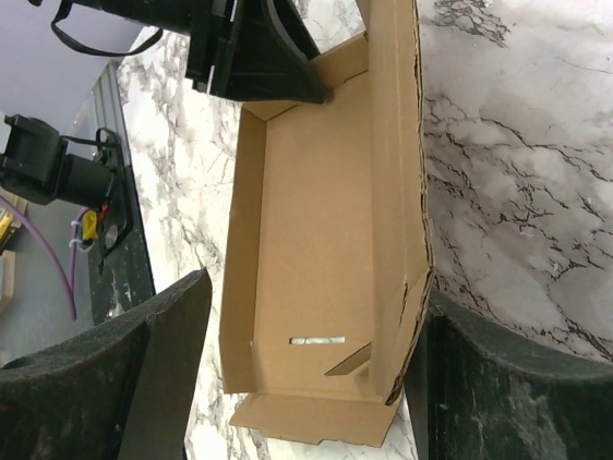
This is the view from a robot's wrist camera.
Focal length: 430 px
Relative to the camera, the spot at (560, 278) sits at a depth of twenty centimetres.
In this image, the depth of the spot at (610, 350) is roughly eighteen centimetres.
Weighing the spot at (609, 221) against the spot at (259, 220) for camera distance, the nearer is the spot at (609, 221).
Between the spot at (275, 267) and the spot at (549, 195), the one more in the foreground is the spot at (549, 195).
Straight-line distance, the spot at (152, 370) to the spot at (609, 221): twenty centimetres.
Seen from the camera, the spot at (152, 370) lies at a depth of ten centimetres.
